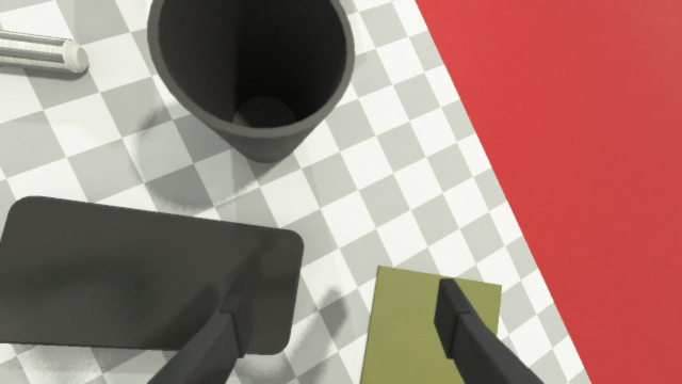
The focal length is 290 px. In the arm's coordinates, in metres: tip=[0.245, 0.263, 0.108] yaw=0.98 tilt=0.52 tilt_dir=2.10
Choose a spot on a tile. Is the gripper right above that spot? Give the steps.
Tile: at (411, 329)
Going straight down, the gripper lands at: (319, 272)
Gap right in the picture ~ 0.063 m
Gap up in the picture ~ -0.041 m
Picture right, in the arm's axes = (cos(yaw), sin(yaw)) = (cos(0.98), sin(0.98)) = (0.557, 0.830)
Picture up, in the arm's axes = (-sin(yaw), cos(yaw)) = (-0.830, 0.557)
Move = gap right * picture right + gap up * picture up = 0.063 * (0.557, 0.830) + (-0.041) * (-0.830, 0.557) = (0.069, 0.029) m
Goal = tip + move = (0.245, 0.263) + (0.069, 0.029) = (0.314, 0.292) m
Distance to move = sqrt(0.069**2 + 0.029**2) = 0.075 m
Lined up (within 0.02 m)? 0.075 >= 0.02, so no
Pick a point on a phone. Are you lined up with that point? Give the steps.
Phone: at (137, 276)
Going straight down, the gripper lands at: (319, 272)
Gap right in the picture ~ -0.102 m
Gap up in the picture ~ 0.004 m
Picture right, in the arm's axes = (cos(yaw), sin(yaw)) = (cos(0.98), sin(0.98)) = (0.557, 0.830)
Picture up, in the arm's axes = (-sin(yaw), cos(yaw)) = (-0.830, 0.557)
Move = gap right * picture right + gap up * picture up = -0.102 * (0.557, 0.830) + 0.004 * (-0.830, 0.557) = (-0.060, -0.082) m
Goal = tip + move = (0.245, 0.263) + (-0.060, -0.082) = (0.185, 0.181) m
Distance to move = sqrt((-0.060)**2 + (-0.082)**2) = 0.102 m
Lined up (within 0.02 m)? 0.102 >= 0.02, so no
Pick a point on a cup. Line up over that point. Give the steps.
Cup: at (254, 66)
Going straight down, the gripper lands at: (319, 272)
Gap right in the picture ~ -0.042 m
Gap up in the picture ~ 0.117 m
Picture right, in the arm's axes = (cos(yaw), sin(yaw)) = (cos(0.98), sin(0.98)) = (0.557, 0.830)
Picture up, in the arm's axes = (-sin(yaw), cos(yaw)) = (-0.830, 0.557)
Move = gap right * picture right + gap up * picture up = -0.042 * (0.557, 0.830) + 0.117 * (-0.830, 0.557) = (-0.121, 0.030) m
Goal = tip + move = (0.245, 0.263) + (-0.121, 0.030) = (0.124, 0.293) m
Distance to move = sqrt((-0.121)**2 + 0.030**2) = 0.125 m
Lined up before the move (within 0.02 m)? 0.125 >= 0.02, so no
